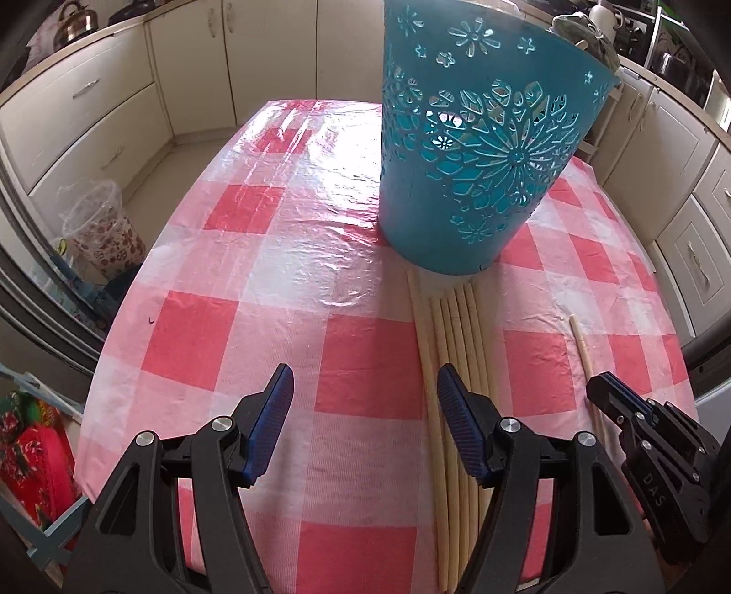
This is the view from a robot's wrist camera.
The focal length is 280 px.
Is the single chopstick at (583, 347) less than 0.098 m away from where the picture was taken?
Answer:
no
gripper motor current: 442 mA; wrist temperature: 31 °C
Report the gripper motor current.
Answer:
442 mA
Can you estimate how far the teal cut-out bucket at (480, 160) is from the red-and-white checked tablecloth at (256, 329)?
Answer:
approx. 0.144 m
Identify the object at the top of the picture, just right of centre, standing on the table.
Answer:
A teal bucket with flower cut-outs
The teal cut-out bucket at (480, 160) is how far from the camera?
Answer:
approx. 0.105 m
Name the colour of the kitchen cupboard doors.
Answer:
Cream or off-white
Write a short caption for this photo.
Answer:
Robot gripper above wooden sticks in a kitchen
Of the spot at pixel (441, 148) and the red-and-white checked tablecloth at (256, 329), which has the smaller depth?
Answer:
the spot at pixel (441, 148)
